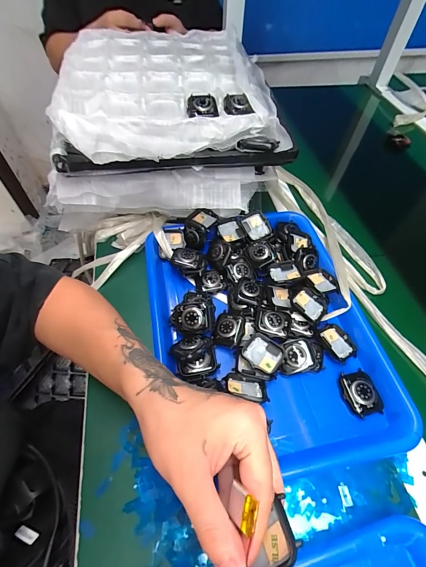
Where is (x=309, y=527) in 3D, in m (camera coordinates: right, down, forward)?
(0.085, 0.215, 0.251)

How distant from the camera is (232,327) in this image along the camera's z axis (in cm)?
33.8

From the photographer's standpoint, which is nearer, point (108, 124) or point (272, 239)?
point (108, 124)

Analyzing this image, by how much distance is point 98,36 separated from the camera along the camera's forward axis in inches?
18.73

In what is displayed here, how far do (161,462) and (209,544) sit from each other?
0.049 metres

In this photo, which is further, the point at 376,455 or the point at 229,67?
the point at 229,67

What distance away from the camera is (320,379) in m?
0.320

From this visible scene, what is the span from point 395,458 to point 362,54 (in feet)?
5.401

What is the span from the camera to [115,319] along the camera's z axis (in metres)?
0.282

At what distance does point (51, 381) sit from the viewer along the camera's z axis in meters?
0.790

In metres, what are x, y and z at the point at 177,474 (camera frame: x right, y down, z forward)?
(-0.022, 0.117, 0.175)

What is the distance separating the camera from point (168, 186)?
1.276 feet

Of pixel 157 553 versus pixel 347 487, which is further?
pixel 347 487

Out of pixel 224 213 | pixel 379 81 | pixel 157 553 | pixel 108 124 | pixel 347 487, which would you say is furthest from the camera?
pixel 379 81

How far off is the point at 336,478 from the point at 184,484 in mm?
178

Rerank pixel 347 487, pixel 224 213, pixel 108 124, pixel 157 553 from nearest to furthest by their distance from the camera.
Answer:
1. pixel 157 553
2. pixel 347 487
3. pixel 108 124
4. pixel 224 213

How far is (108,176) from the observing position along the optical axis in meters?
0.369

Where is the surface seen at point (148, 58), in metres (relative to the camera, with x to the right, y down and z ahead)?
(-0.100, -0.348, 0.442)

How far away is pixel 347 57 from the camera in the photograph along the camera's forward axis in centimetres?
129.8

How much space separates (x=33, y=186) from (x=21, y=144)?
0.705 feet

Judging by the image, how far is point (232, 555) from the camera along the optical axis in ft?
0.504

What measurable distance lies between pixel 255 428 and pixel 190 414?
42mm

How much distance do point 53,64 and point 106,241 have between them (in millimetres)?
842
